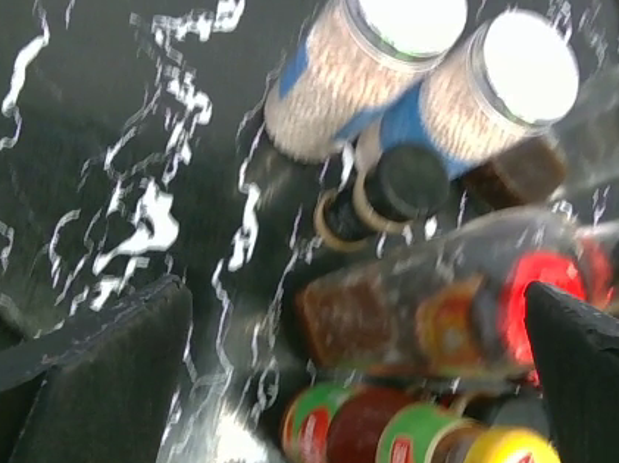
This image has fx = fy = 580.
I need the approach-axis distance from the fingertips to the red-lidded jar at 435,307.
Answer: About 2.5 cm, forward only.
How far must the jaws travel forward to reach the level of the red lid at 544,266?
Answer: The red lid at 544,266: 1.7 cm.
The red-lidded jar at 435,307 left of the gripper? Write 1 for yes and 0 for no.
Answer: 0
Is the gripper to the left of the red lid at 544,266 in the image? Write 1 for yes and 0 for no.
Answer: 1
